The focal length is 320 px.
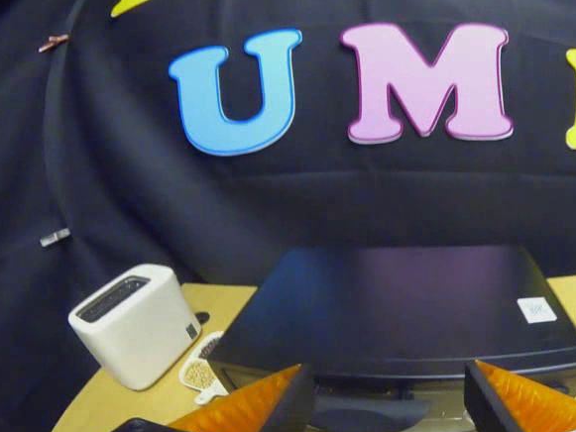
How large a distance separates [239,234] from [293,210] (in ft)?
0.547

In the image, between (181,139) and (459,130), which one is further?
(181,139)

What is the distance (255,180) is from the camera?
0.781 meters

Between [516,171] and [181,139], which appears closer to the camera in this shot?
[516,171]

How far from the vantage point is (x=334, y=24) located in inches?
24.41

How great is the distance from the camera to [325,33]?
2.074ft

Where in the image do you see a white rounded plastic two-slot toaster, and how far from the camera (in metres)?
[136, 324], 0.457 metres

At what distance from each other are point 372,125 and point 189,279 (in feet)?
2.270

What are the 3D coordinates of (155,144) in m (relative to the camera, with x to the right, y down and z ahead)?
(-0.372, -0.221, 0.814)

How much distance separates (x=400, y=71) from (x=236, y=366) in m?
0.687

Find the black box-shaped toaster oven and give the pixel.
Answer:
(402, 311)

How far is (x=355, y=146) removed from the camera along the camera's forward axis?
2.288 feet

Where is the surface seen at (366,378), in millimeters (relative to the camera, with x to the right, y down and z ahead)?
(53, 144, 216)

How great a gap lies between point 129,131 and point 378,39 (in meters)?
0.691

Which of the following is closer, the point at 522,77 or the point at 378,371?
the point at 378,371

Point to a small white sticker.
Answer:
(536,308)

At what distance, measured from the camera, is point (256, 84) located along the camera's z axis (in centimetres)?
71.0

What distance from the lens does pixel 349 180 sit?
2.367 ft

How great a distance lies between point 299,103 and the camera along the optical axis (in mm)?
699

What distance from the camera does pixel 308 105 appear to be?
2.283ft
